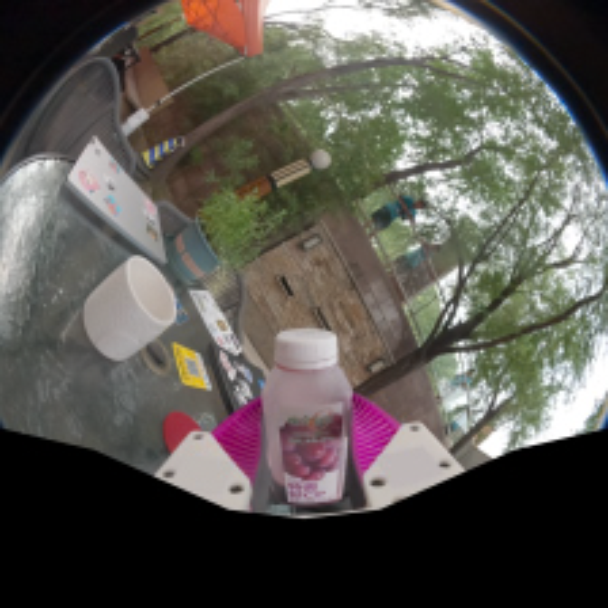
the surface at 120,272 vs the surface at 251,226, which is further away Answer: the surface at 251,226
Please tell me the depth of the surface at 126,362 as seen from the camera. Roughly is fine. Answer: about 23cm
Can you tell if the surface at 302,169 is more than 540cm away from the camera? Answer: no
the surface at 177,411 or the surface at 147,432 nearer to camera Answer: the surface at 147,432
